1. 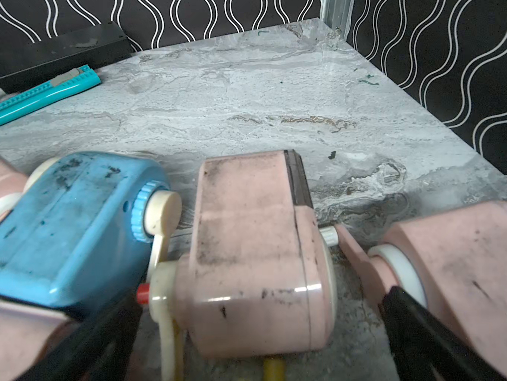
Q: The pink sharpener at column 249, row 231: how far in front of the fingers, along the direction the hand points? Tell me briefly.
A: 0.022 meters ahead.
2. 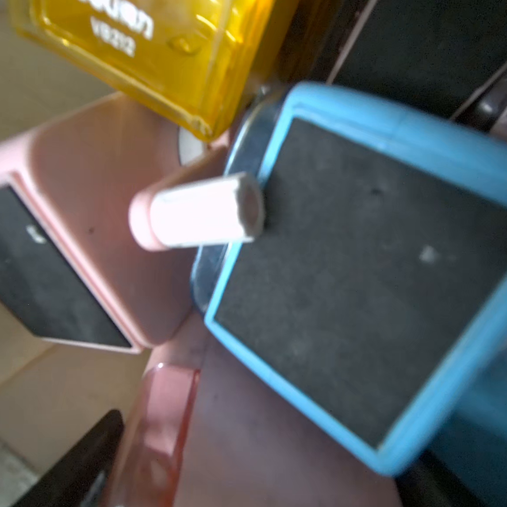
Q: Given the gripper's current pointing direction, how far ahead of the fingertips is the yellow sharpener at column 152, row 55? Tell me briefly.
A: 0.016 meters ahead.
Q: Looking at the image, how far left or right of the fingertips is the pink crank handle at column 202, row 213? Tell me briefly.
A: Probably 0.010 meters left.
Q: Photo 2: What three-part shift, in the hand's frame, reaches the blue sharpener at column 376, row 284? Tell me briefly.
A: Go 0.022 meters right, 0.060 meters up and 0.016 meters back.
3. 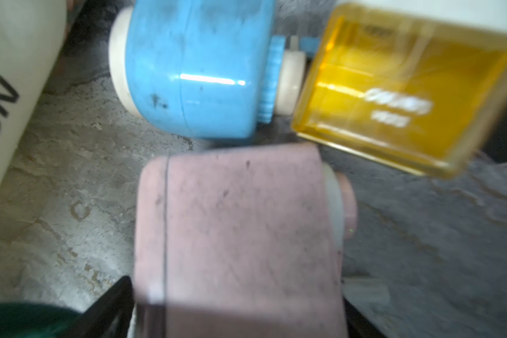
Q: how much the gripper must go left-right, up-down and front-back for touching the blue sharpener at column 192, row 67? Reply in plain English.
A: 0.012 meters left, 0.088 meters up and 0.019 meters forward to reach the blue sharpener at column 192, row 67.
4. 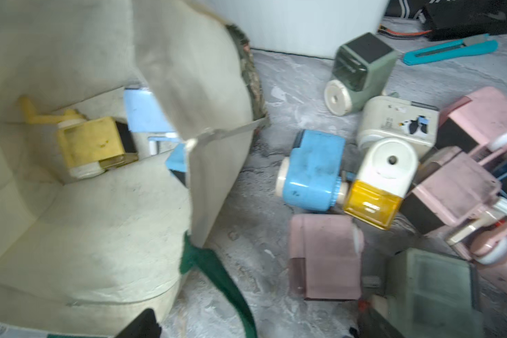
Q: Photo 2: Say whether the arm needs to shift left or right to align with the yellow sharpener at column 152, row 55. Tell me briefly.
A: Left.
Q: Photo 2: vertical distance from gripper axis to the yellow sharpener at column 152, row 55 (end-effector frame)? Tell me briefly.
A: Jog 0.096 meters up.
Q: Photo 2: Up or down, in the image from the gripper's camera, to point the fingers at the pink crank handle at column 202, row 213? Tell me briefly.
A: The gripper should go up.
